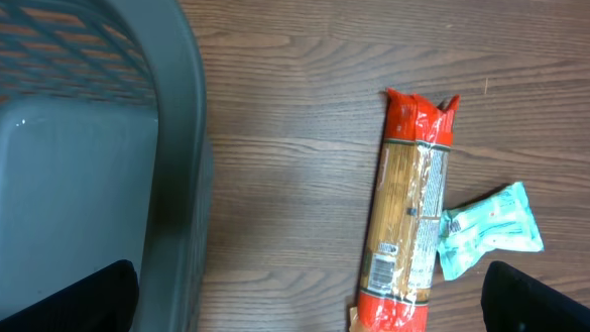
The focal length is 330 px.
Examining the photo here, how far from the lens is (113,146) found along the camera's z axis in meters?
0.370

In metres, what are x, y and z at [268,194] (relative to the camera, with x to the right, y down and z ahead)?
(-0.031, 0.034, 0.397)

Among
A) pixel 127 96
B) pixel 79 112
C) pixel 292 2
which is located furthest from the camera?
pixel 292 2

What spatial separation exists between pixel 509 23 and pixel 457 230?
274mm

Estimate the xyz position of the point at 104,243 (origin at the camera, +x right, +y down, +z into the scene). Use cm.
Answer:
(-21.3, 8.7, 37.0)

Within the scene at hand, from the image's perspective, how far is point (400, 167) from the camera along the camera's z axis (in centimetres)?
37.3

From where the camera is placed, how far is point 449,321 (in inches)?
16.25

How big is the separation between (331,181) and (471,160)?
7.19 inches

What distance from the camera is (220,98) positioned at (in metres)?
0.391

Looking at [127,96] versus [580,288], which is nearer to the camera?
[127,96]

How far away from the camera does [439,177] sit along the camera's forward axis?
364 millimetres

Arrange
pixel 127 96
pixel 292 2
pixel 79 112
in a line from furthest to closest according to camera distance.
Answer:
pixel 292 2, pixel 79 112, pixel 127 96

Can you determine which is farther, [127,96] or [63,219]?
[63,219]

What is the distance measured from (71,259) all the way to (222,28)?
313 mm

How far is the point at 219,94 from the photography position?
391 mm

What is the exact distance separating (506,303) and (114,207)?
0.388m

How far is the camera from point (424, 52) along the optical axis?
0.403 meters

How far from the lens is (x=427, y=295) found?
0.377 meters

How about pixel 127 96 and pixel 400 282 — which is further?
pixel 400 282

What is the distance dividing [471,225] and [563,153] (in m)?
0.171

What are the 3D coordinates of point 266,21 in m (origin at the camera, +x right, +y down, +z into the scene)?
(-0.034, -0.173, 0.392)

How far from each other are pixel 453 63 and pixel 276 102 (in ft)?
0.749

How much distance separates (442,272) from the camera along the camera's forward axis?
16.18 inches
